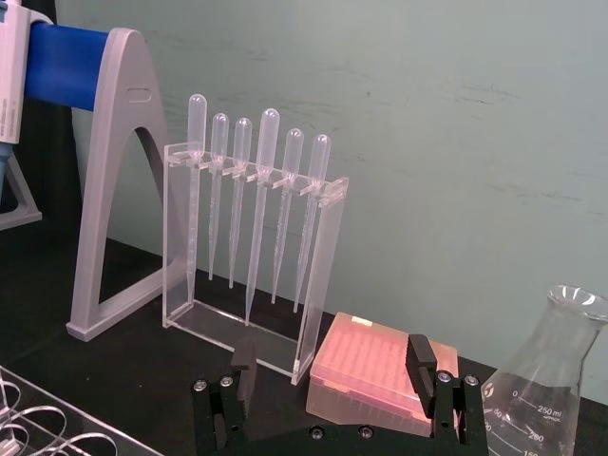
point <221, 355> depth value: 36 centimetres
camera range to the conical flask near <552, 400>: 25 centimetres
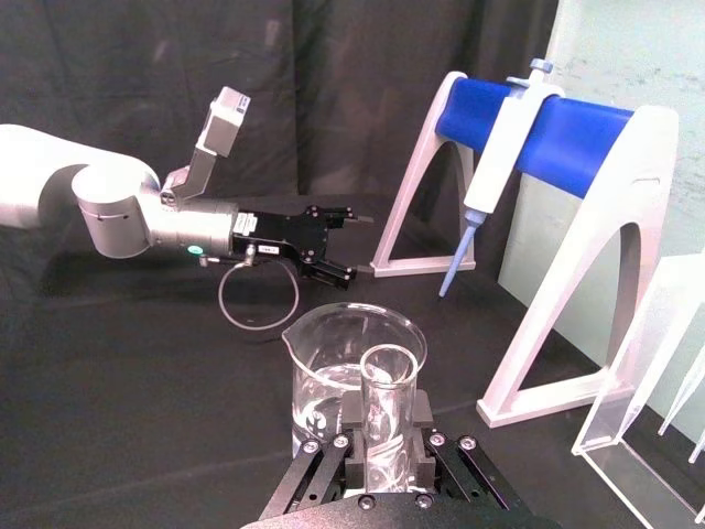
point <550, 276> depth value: 34 centimetres
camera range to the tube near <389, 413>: 14 centimetres
